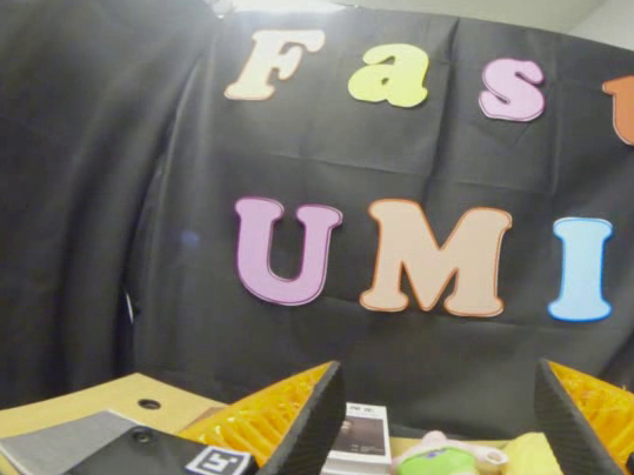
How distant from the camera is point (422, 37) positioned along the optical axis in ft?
3.61

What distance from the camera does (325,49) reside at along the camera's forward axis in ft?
3.85

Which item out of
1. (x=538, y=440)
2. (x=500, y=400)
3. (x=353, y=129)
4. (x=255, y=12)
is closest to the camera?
(x=538, y=440)

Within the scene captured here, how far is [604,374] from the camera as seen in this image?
75.2 centimetres

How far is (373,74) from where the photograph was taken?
43.51 inches

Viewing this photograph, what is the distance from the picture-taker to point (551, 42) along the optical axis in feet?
3.23

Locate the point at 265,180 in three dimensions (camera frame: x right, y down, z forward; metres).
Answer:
(-0.156, -0.184, 1.112)

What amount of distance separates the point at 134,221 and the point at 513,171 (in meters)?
1.12

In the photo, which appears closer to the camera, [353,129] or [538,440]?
[538,440]

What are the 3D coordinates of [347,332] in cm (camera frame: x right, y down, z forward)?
(6.8, 28.0, 97.9)

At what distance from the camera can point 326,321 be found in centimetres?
99.8

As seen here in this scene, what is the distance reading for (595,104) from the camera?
0.90m

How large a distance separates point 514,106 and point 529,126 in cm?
8.8

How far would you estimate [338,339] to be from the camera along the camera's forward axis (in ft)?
3.22

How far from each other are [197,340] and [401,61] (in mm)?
1148

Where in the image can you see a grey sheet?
(62, 443)

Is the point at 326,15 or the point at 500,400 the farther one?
the point at 326,15

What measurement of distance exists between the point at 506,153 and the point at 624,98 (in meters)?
0.51
